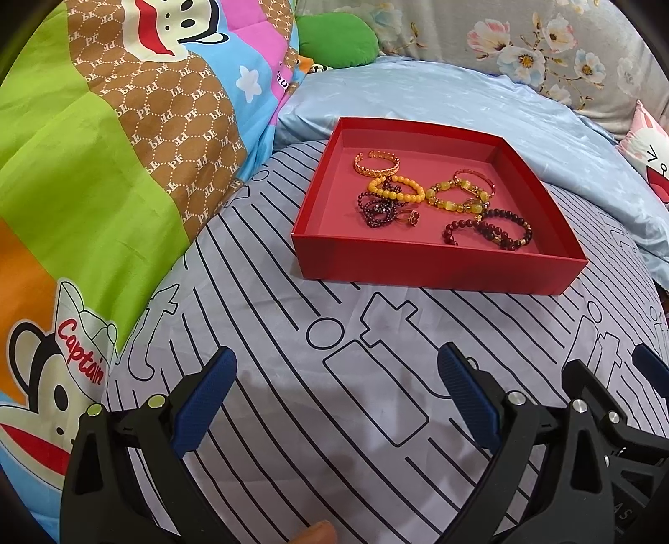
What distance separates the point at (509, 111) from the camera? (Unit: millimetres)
417mm
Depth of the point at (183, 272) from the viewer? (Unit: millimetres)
216mm
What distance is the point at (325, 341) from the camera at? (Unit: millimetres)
171mm
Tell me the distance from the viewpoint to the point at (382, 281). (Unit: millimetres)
192mm
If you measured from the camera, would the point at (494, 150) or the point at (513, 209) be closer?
The point at (513, 209)
